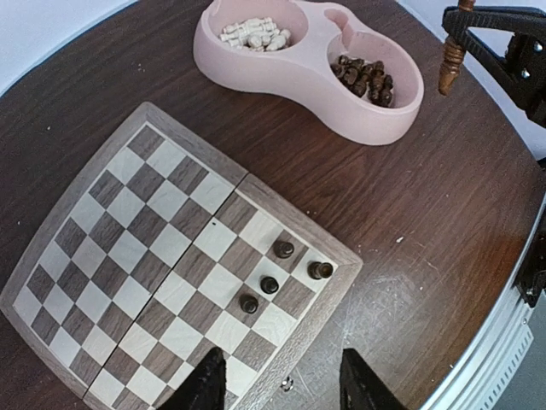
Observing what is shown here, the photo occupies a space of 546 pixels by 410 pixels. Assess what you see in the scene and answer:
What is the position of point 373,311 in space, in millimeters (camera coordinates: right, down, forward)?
(99, 106, 287)

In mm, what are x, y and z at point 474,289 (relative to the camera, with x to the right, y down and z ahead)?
(257, 102, 313)

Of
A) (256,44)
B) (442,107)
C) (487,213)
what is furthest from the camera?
(442,107)

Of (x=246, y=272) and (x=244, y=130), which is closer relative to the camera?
(x=246, y=272)

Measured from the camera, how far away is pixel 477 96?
39.6 centimetres

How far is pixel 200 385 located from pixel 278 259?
0.635 feet

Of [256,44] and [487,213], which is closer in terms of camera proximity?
[256,44]

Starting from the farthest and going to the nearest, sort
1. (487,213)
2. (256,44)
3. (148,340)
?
(487,213)
(256,44)
(148,340)

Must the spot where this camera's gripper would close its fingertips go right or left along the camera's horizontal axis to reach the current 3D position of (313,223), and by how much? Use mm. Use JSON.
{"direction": "right", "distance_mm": 30}

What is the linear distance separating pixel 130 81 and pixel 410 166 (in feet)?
1.21

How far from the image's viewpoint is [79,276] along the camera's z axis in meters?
0.23

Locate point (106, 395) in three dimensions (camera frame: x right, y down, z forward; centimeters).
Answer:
(-16.8, 17.4, 20.3)

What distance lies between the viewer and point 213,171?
0.876 ft

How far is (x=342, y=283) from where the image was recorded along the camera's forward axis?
0.867 feet

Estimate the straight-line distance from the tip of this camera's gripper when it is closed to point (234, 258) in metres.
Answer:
0.17

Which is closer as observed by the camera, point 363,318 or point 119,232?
point 119,232

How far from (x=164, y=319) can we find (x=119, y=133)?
191 millimetres

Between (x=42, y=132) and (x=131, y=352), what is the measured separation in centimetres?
28.9

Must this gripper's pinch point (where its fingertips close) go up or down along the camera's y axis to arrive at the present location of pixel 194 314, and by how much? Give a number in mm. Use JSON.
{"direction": "down", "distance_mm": 37}

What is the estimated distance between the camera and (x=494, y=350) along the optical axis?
298 millimetres

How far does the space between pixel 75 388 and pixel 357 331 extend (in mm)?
300

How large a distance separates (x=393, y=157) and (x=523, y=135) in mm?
342

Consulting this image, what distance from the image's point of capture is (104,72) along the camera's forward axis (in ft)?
0.98

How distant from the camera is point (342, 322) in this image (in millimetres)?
279

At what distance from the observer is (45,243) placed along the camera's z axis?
0.22 metres

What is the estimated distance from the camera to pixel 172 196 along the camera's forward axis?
25.6 cm

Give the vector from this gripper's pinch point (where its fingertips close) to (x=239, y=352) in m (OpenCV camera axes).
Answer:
(-0.038, 0.071, 0.142)
